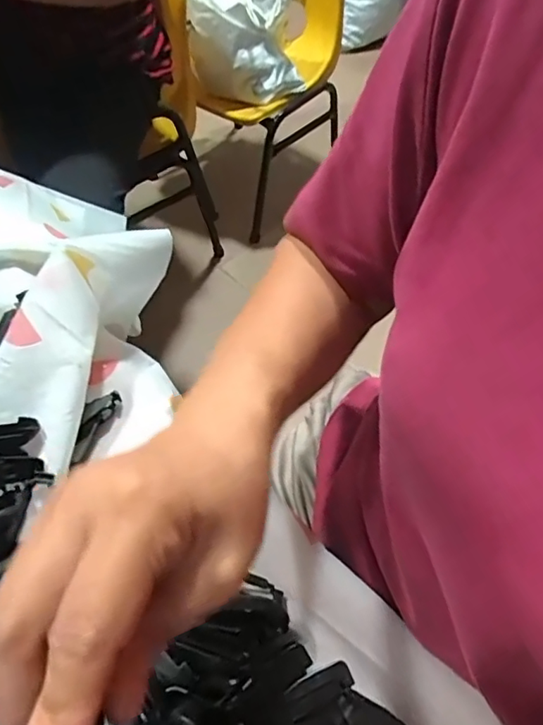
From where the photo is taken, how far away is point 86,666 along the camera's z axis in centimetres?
14.9

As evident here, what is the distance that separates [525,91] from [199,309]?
3.501 feet

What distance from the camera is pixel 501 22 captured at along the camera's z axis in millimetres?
190

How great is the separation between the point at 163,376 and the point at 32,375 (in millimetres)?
98

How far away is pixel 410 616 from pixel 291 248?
0.23 m

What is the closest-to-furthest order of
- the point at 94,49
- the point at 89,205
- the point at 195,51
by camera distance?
the point at 89,205, the point at 94,49, the point at 195,51

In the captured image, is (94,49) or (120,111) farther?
(120,111)

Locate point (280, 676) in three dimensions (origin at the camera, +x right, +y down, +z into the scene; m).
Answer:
(0.005, 0.167, 0.301)

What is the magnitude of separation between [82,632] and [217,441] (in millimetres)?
77

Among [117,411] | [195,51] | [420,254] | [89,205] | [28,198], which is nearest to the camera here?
[420,254]

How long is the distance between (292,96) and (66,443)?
97.6cm

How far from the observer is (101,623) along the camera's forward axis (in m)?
0.15

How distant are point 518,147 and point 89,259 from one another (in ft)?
1.00

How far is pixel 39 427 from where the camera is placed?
36.5 centimetres

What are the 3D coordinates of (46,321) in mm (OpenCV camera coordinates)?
(-150, -28, 373)

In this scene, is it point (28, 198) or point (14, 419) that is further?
point (28, 198)

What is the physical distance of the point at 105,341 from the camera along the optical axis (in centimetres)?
43.2

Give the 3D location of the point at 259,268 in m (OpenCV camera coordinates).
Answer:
(-0.028, -0.225, 1.285)

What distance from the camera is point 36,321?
1.220 ft

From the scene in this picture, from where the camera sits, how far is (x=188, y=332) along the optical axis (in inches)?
47.87

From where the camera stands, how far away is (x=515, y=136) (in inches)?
7.59

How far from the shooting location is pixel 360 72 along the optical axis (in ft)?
5.46

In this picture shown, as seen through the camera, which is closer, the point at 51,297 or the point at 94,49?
the point at 51,297
